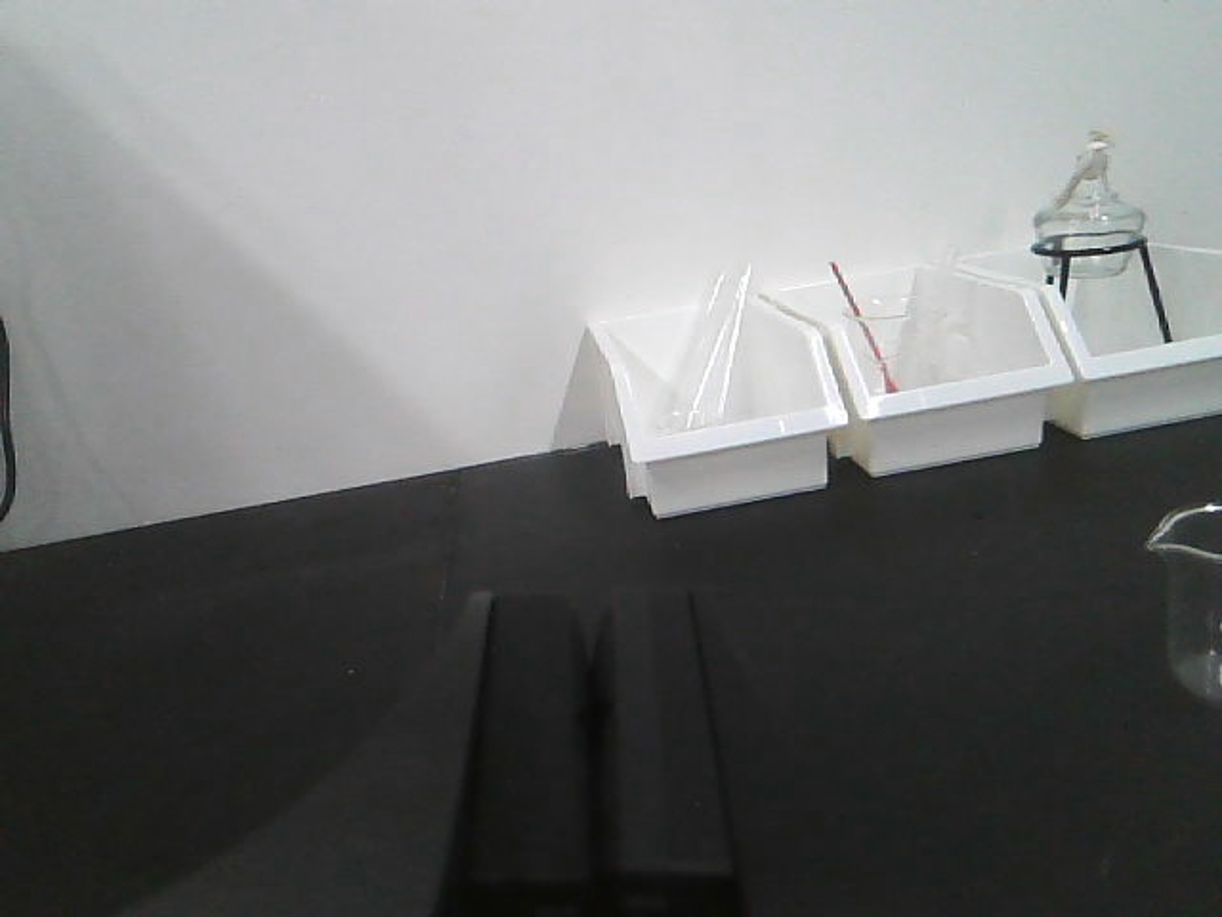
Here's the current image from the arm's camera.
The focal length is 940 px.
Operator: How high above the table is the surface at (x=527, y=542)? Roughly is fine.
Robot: around 0 cm
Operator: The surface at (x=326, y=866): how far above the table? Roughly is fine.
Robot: around 23 cm
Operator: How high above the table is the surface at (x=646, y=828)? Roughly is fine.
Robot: around 22 cm
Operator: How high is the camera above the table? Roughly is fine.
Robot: around 28 cm
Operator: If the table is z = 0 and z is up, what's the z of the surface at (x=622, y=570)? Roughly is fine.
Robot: around 0 cm
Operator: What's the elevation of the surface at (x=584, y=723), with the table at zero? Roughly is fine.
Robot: around 22 cm
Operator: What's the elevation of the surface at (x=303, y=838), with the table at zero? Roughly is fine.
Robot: around 23 cm
